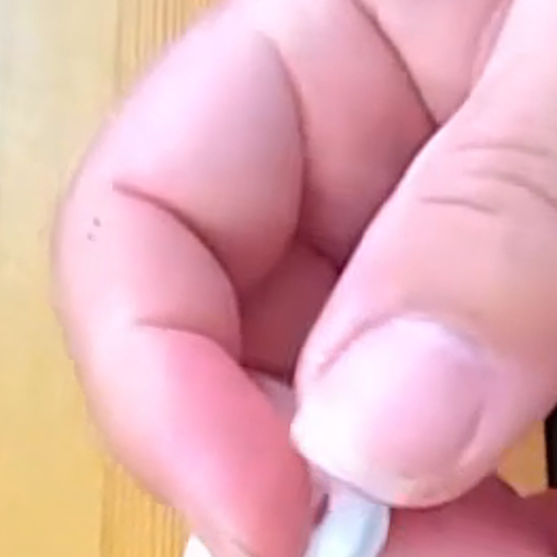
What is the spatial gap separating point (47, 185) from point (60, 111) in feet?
0.05

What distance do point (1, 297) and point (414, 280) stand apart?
4.48 inches

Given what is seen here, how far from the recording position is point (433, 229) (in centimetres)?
11.0

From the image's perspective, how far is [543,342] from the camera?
0.11 metres

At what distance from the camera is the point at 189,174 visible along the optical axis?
119 mm

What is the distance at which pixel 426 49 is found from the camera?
128 mm

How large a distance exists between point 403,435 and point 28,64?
5.51 inches

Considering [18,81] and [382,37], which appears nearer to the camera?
[382,37]

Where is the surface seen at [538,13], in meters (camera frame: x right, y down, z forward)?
(0.025, -0.025, 0.120)

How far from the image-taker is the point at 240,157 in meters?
0.12

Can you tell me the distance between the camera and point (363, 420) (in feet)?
0.35

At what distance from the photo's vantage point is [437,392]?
10.6 cm

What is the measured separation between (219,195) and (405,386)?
0.03 meters

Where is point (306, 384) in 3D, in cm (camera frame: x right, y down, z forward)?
(0.2, 1.0, 10.9)

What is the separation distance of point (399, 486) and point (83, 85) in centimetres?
13.8

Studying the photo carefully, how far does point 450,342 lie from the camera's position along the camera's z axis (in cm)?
10.7

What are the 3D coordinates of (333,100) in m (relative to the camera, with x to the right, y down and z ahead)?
(0.006, -0.018, 0.126)

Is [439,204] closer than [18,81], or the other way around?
[439,204]

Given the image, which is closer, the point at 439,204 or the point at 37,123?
the point at 439,204

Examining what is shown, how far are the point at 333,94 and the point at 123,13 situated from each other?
0.11 metres

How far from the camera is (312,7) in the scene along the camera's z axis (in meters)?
0.13
